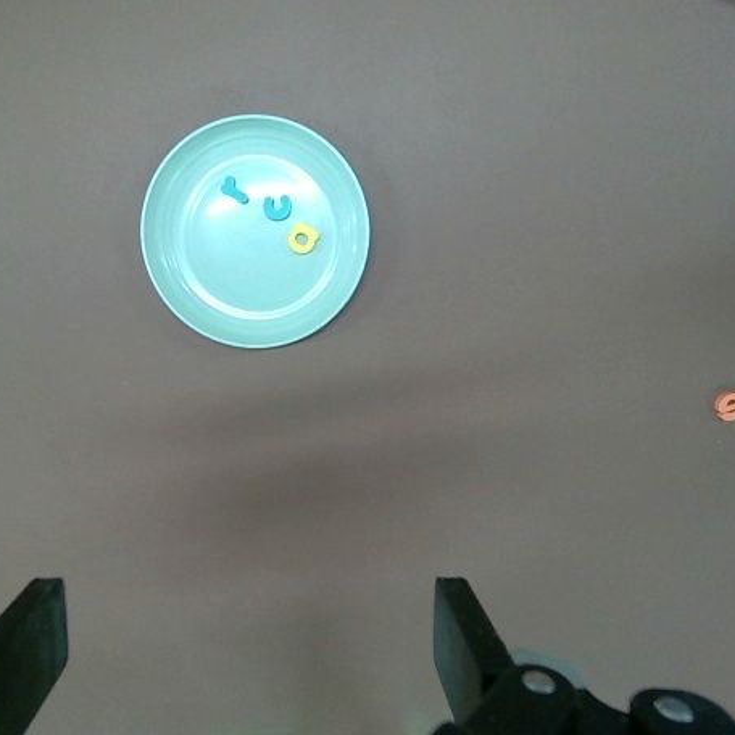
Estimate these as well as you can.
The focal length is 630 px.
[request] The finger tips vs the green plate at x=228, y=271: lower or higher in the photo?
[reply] lower
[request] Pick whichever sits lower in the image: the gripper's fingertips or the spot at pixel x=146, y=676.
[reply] the spot at pixel x=146, y=676
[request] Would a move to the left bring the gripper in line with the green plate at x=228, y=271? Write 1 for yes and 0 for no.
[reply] 1
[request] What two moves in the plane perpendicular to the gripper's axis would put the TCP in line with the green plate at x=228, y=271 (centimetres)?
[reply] 4.7 centimeters to the left, 10.2 centimeters up
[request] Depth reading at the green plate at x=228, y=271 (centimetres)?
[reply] 55.9 centimeters
